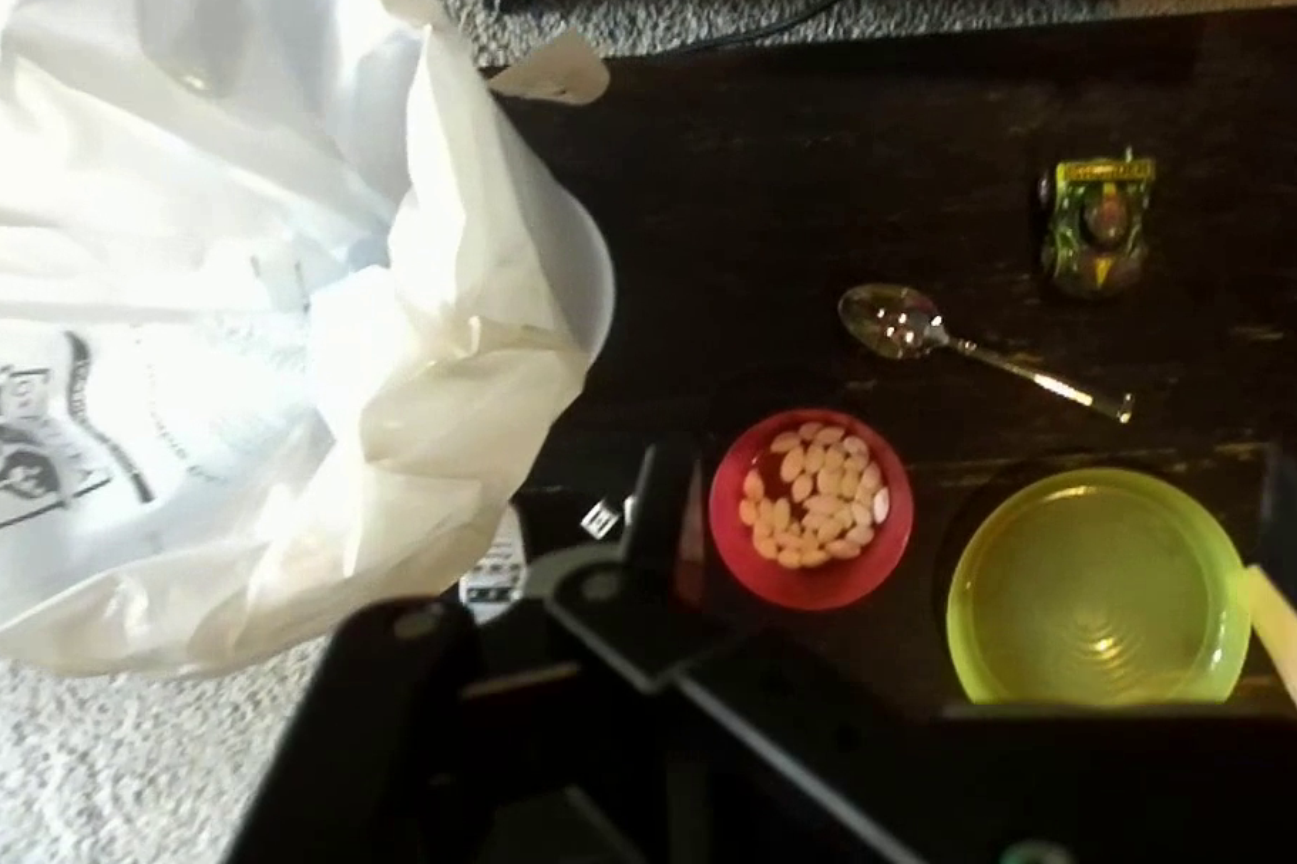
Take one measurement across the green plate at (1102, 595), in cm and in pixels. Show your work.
Real size ≈ 18.1 cm
Opposite edges: (948, 587), (1246, 587)
Size in the image = 1246 − 948 = 298 px
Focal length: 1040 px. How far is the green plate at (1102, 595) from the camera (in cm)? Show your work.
Depth = focal length × real size / size in the image = 1040 × 18.1 / 298 = 63.2 cm
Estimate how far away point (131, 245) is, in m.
0.42
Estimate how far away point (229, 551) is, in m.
0.37
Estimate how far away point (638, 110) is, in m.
0.66
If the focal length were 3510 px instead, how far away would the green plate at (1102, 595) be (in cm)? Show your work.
Depth = focal length × real size / size in the image = 3510 × 18.1 / 298 = 213.2 cm
